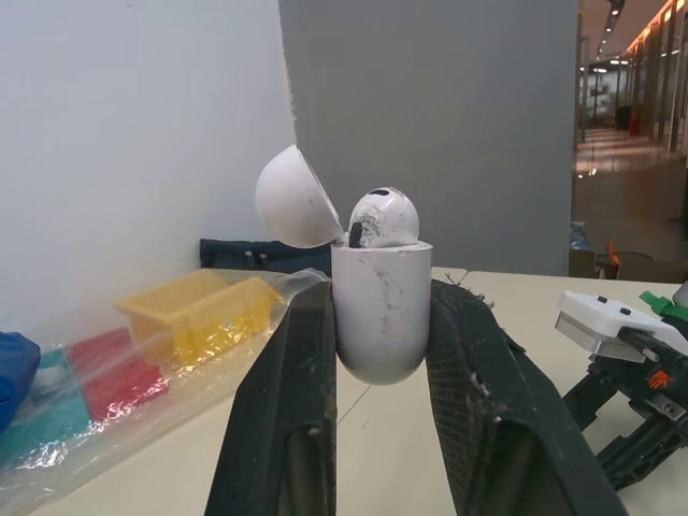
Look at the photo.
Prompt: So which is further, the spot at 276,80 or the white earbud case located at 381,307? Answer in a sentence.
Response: It would be the spot at 276,80.

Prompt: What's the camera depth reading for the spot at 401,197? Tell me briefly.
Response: About 8.6 centimetres from the camera.

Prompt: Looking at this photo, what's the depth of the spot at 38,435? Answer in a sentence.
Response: The spot at 38,435 sits about 36.4 centimetres away.

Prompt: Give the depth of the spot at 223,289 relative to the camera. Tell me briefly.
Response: Looks like 57.1 centimetres.

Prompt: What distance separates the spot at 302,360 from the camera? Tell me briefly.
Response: 6.9 centimetres from the camera.

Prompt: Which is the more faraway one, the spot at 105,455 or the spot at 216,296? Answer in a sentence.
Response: The more distant is the spot at 216,296.

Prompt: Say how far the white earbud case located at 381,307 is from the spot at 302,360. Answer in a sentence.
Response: I'd say 1.9 centimetres.

